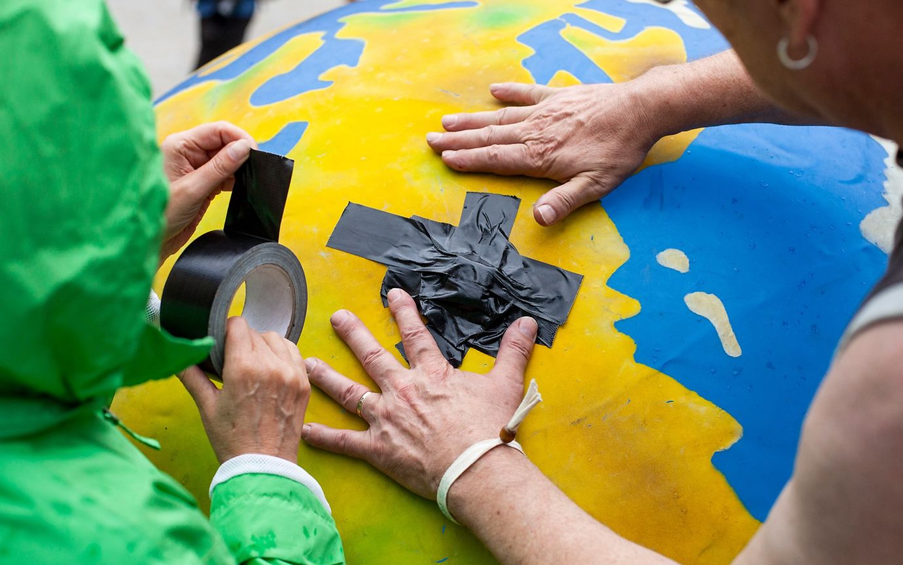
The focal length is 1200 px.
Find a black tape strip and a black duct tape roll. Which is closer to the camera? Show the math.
Black tape strip: pixel (462, 272), depth ≈ 109.8 cm
Black duct tape roll: pixel (239, 266), depth ≈ 96.8 cm
Comparison: 96.8 < 109.8
Closer to the camera: black duct tape roll
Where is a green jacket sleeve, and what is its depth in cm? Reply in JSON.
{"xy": [275, 522], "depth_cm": 91.4}
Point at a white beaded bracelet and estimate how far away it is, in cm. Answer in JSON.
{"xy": [487, 446], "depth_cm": 99.8}
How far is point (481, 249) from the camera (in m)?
1.11
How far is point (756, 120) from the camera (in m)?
1.17
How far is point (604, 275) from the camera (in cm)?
109.1
